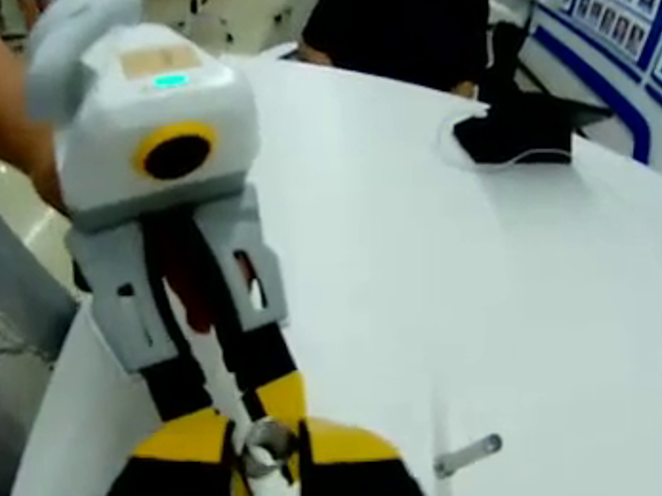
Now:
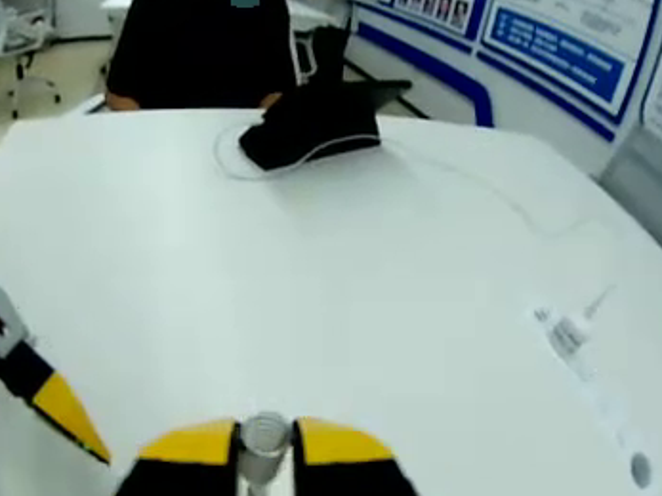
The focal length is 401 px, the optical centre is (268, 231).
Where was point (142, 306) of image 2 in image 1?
[366, 270]
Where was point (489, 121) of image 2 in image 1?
[645, 158]
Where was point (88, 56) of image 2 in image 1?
[262, 2]
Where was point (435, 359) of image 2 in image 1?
[595, 386]
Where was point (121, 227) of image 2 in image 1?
[346, 187]
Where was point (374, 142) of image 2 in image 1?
[566, 159]
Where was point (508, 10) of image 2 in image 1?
out of view
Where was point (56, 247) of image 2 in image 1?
[279, 191]
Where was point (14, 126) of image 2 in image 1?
[221, 59]
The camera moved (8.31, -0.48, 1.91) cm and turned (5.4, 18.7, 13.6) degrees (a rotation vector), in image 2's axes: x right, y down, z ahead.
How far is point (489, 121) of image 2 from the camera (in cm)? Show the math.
Same point in image 1: (645, 158)
Lens distortion: too large to triangulate
Estimated depth ≈ 231.0 cm
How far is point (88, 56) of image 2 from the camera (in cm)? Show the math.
Same point in image 1: (262, 2)
Lens distortion: too large to triangulate
Estimated depth ≈ 353.3 cm
